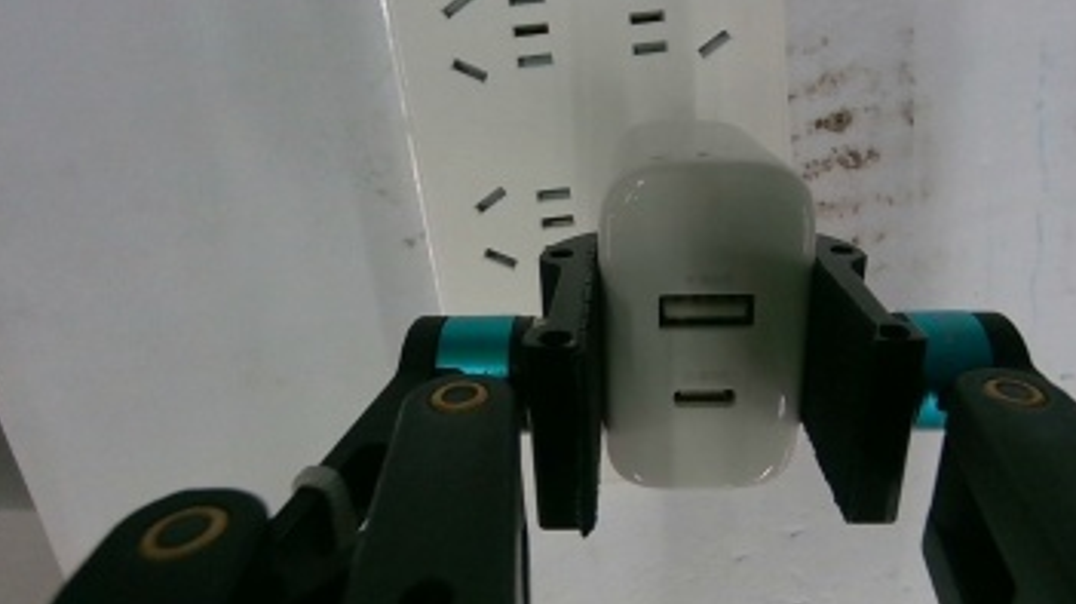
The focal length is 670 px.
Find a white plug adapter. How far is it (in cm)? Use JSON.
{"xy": [706, 219], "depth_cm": 9.5}
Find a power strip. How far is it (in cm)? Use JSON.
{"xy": [580, 32], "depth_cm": 14.5}
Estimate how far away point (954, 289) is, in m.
0.199
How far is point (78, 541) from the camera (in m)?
0.197
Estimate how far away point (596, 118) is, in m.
0.150
